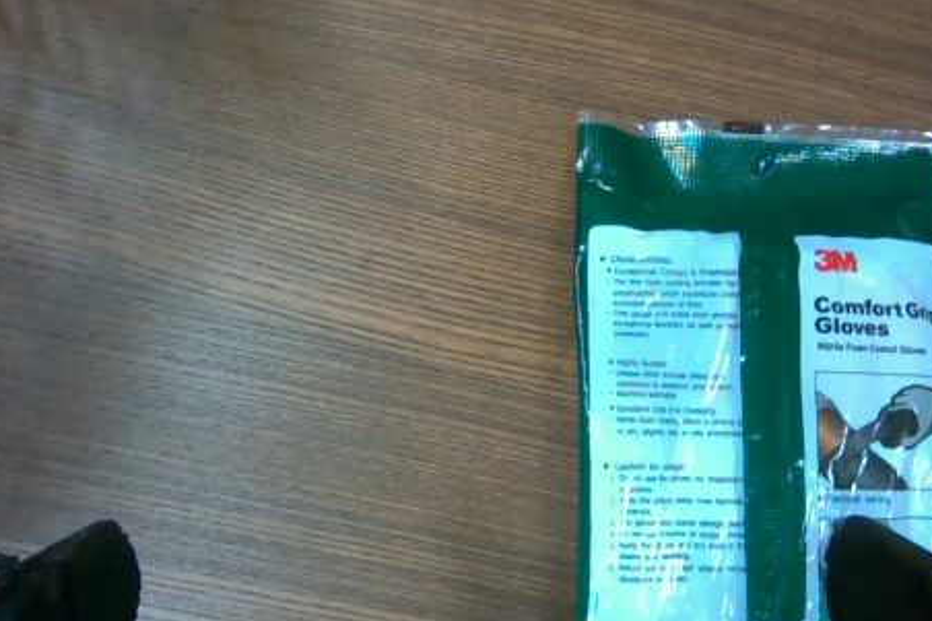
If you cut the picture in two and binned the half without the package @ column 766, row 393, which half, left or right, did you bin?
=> Left.
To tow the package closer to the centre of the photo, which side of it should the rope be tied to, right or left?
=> Left.
